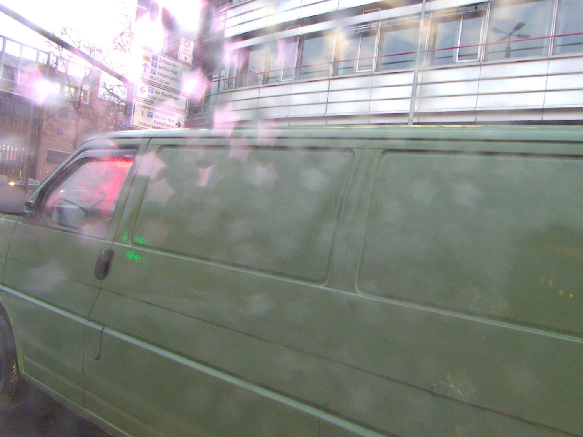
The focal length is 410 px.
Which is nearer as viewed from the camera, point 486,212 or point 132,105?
point 486,212

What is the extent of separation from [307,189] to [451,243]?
0.66 metres

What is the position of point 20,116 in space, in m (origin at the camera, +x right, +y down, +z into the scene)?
(-27.35, -9.90, 42.15)

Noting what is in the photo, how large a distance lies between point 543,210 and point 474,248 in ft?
0.90

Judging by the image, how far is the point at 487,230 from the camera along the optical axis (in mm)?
1180

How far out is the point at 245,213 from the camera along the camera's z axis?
5.37 feet

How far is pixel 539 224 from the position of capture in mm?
1141

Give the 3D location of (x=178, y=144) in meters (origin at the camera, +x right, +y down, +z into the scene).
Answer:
(-0.57, -0.36, 2.08)

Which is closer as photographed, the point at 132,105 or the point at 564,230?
the point at 564,230

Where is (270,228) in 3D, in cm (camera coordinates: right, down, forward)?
(-8, 4, 157)

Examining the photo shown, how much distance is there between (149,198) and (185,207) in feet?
0.80

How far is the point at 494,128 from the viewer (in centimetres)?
142

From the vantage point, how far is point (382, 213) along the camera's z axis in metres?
1.36

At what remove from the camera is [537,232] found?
1133mm

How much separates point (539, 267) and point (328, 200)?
758mm

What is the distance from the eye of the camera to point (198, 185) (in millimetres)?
1962

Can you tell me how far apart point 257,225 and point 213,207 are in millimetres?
278

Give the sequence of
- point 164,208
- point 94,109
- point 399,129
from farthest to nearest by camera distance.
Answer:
point 94,109 → point 164,208 → point 399,129

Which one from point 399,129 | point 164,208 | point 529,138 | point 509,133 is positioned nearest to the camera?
point 529,138

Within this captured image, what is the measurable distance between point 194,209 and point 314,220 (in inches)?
26.6

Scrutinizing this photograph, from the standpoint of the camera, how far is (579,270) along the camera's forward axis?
1.17 meters

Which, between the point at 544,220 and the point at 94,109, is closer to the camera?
the point at 544,220

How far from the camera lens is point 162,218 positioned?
6.63ft
